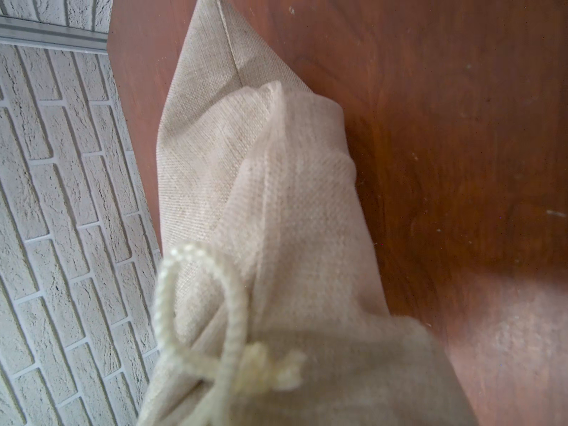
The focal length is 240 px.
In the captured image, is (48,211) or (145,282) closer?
(48,211)

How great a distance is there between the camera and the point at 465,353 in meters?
0.112

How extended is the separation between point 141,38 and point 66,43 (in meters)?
0.405

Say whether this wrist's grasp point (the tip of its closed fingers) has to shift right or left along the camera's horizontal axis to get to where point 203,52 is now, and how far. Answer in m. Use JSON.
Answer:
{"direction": "left", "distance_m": 0.048}

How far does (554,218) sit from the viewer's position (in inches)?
3.06

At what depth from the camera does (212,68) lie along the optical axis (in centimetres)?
12.8

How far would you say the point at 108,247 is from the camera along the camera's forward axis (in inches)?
25.52

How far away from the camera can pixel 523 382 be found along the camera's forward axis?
9.7 cm

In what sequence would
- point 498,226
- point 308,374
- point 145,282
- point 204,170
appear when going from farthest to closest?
point 145,282 > point 204,170 > point 498,226 > point 308,374

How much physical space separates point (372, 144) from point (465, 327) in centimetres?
9.2

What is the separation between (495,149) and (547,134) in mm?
13

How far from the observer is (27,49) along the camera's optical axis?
0.536 meters

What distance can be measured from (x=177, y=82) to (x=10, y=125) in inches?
26.06

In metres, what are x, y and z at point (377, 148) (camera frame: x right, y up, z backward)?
(0.047, 0.030, -0.118)

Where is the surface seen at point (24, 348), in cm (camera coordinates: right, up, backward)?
(-57.3, -27.9, -55.3)

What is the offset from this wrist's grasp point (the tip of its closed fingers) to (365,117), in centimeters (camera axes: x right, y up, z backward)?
(3.7, 9.4, -2.3)

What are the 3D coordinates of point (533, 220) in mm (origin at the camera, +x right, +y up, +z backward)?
(89, -3, -82)

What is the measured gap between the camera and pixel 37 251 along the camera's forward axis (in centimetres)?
56.0

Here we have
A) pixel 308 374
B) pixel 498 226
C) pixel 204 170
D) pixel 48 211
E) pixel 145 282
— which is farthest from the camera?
pixel 145 282

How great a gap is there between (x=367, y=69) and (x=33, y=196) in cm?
74.6

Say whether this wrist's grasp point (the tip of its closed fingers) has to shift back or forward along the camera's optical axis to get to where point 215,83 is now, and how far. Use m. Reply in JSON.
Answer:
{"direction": "forward", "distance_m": 0.031}

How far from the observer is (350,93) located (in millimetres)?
121

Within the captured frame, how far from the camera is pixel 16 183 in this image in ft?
1.765

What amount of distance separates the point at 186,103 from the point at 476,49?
13.4 cm

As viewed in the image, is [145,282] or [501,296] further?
[145,282]

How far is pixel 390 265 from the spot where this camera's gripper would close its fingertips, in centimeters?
6.8

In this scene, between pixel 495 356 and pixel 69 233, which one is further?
pixel 69 233
